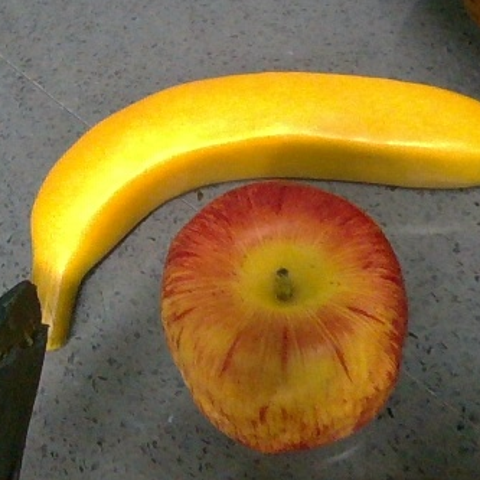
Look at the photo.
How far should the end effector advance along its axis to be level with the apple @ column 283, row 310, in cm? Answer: 2.6 cm
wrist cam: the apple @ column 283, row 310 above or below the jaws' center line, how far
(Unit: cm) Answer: down 3.1 cm
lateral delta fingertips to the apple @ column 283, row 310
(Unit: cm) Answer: right 0.7 cm
